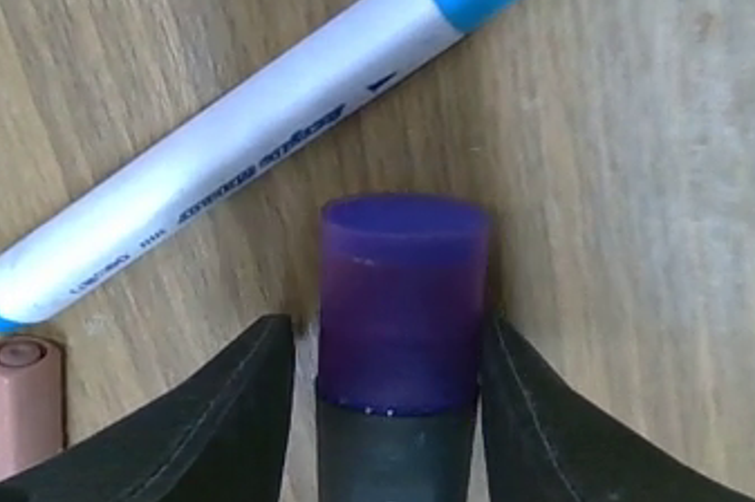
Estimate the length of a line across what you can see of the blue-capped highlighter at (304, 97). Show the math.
Physical size ≈ 1.3 cm
Opposite edges: (277, 58), (326, 128)
Size in pixels = √((326 − 277)² + (128 − 58)²) = 85 px
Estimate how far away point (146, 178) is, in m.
0.135
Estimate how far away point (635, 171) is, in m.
0.140
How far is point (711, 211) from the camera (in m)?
0.142
